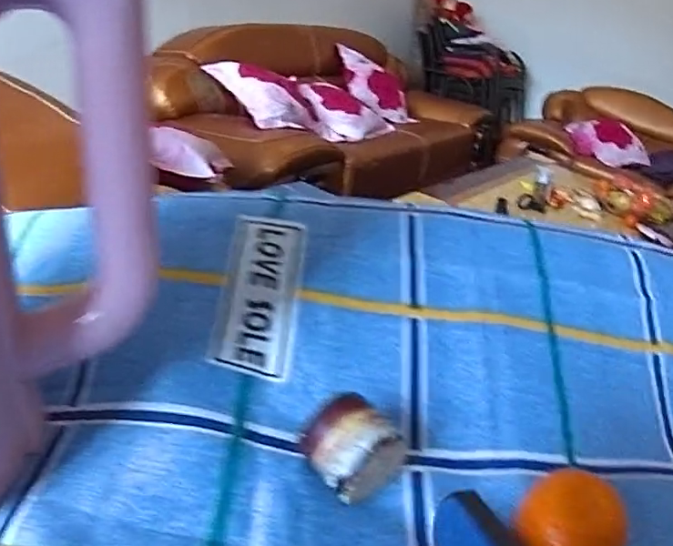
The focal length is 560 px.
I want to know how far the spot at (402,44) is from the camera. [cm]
398.9 centimetres
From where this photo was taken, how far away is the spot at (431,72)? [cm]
376.4 centimetres
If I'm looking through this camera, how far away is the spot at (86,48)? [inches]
5.7 inches
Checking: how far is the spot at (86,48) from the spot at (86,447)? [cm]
15.5 centimetres
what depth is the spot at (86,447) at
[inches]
8.0 inches
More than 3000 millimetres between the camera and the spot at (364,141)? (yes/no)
no
